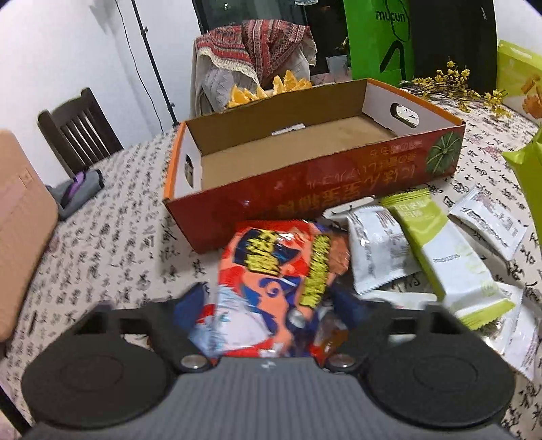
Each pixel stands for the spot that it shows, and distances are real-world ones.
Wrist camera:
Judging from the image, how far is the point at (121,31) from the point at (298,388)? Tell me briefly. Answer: About 78 inches.
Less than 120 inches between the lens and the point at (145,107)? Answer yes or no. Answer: Yes
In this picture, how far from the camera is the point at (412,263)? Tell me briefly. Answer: I'd say 7 inches.
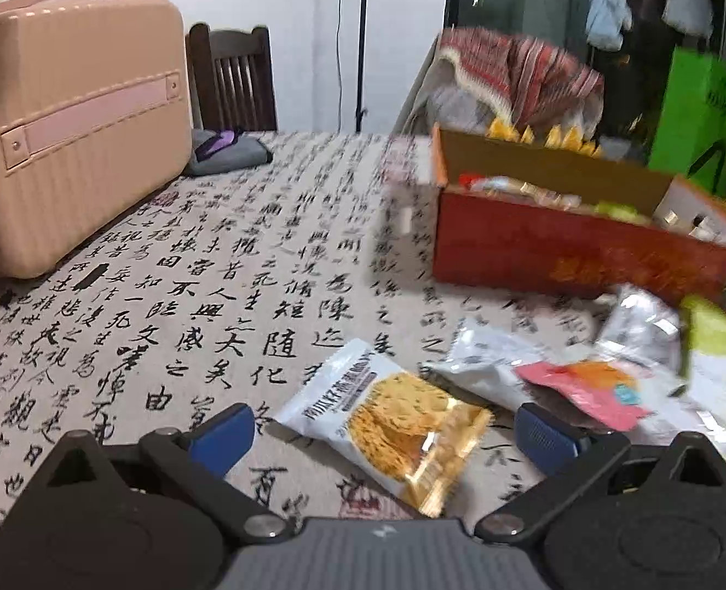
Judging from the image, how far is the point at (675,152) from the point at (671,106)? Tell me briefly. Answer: About 3 inches.
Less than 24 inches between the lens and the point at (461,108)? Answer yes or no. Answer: No
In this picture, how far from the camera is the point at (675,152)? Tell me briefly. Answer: I'd say 20 inches.
